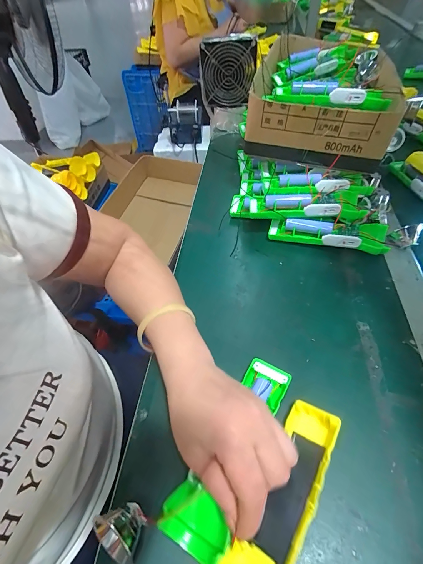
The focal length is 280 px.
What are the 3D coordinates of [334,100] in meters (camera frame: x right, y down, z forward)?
(0.186, -0.275, 0.425)

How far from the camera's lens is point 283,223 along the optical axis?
43.1cm

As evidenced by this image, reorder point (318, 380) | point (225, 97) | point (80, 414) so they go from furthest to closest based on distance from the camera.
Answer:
point (225, 97) → point (318, 380) → point (80, 414)

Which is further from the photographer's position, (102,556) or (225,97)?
(225,97)

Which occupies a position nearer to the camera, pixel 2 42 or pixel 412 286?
pixel 412 286

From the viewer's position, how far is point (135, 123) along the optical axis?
2109 millimetres

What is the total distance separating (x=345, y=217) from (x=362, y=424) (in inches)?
10.95

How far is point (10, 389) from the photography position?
17.4 centimetres

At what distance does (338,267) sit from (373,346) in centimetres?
12.2

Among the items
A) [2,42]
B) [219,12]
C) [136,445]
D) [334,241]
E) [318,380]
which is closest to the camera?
[136,445]

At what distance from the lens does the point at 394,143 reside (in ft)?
2.014

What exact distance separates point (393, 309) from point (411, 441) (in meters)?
0.152

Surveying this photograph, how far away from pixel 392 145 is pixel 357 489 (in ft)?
2.173

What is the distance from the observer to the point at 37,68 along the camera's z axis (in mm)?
1004

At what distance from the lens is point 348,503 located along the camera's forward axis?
23.6cm

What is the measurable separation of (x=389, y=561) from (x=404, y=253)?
0.349m

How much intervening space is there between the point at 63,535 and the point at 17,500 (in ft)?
0.416

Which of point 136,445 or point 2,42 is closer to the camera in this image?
point 136,445

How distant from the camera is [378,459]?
9.96 inches

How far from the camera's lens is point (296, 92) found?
1.414 ft

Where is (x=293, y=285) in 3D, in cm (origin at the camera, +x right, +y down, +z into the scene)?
(11.2, 0.5, 38.4)

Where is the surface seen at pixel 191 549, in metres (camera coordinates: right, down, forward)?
(-0.015, 0.205, 0.215)

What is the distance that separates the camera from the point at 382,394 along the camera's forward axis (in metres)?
0.288
